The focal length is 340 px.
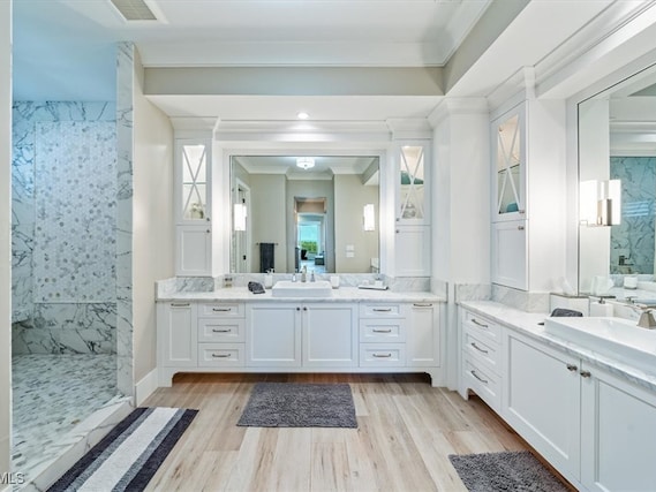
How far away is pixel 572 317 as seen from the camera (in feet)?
6.95

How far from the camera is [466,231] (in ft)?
10.0

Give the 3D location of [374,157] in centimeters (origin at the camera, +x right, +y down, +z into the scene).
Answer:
(50, -99, 380)

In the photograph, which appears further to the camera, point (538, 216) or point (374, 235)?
point (374, 235)

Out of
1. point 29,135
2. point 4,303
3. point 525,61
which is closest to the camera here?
point 4,303

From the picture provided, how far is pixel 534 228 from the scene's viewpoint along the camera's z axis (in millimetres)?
2575

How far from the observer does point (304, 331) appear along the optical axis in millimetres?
3142

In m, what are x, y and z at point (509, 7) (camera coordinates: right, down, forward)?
(1.02, -1.35, 1.97)

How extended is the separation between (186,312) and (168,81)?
2031mm

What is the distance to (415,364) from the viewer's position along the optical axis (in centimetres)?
315

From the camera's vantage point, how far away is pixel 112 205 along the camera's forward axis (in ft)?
11.8

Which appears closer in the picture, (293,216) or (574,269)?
(574,269)

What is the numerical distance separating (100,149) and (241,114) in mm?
1689

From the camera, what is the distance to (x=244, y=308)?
123 inches

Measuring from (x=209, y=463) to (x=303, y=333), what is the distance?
1.33 metres

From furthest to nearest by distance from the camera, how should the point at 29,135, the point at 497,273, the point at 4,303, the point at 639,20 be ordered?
the point at 29,135 → the point at 497,273 → the point at 639,20 → the point at 4,303

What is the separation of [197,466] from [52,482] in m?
0.75

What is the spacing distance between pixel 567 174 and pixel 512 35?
1104mm

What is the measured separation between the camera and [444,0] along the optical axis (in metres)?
2.31

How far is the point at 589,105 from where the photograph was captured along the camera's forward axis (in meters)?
2.41

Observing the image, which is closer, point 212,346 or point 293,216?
point 212,346

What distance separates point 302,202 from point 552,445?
2871 millimetres

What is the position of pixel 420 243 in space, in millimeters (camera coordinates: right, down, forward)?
(928, -23, 3490)
